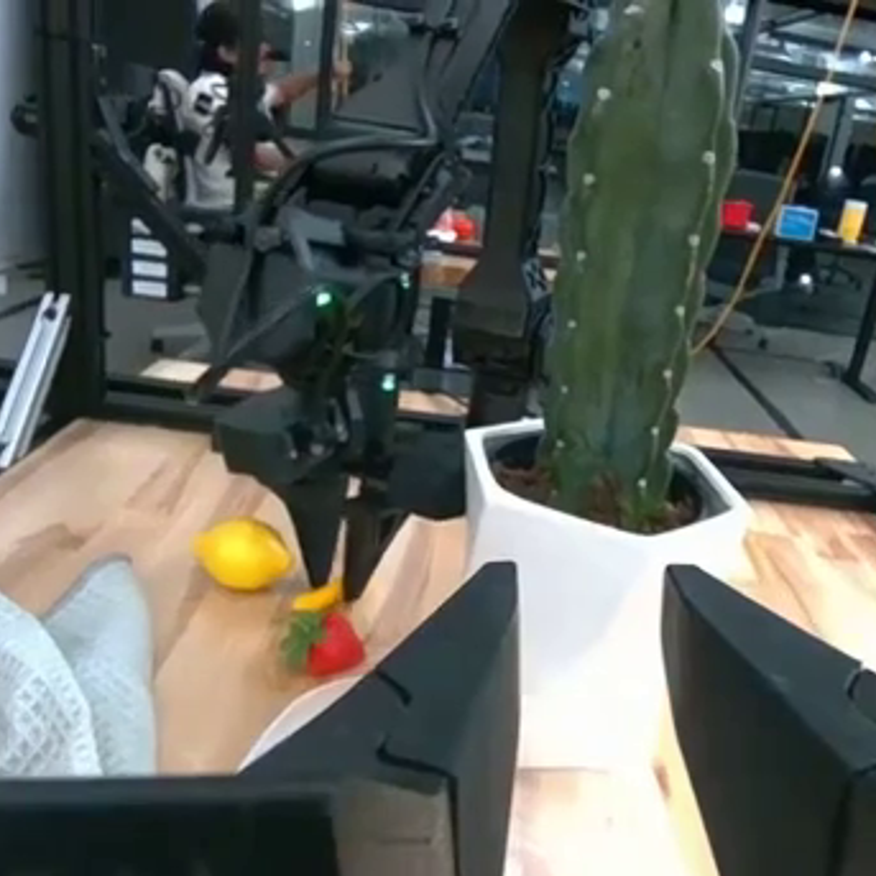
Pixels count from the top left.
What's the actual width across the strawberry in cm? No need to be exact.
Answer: 4 centimeters
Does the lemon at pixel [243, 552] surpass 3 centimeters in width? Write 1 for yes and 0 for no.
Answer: 1
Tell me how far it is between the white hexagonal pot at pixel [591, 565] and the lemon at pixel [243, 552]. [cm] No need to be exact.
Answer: 24 centimeters
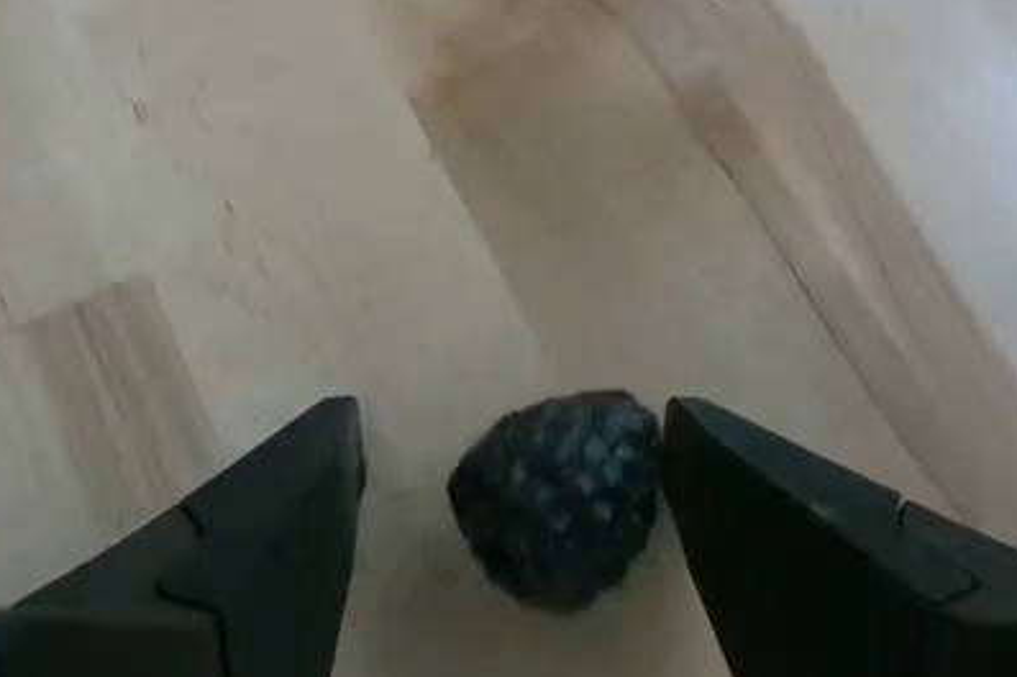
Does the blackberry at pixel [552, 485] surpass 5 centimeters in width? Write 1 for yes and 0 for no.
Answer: 0
